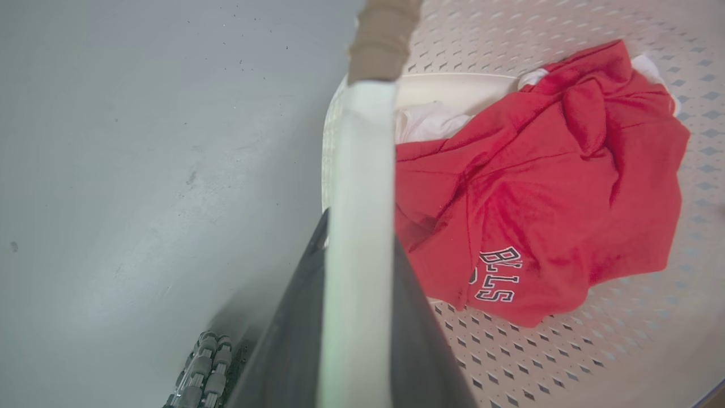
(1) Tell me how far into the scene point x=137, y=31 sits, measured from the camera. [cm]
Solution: I'd say 36.1 centimetres.
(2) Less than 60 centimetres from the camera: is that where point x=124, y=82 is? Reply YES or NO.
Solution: YES
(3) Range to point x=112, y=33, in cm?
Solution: It's roughly 35.5 centimetres from the lens.
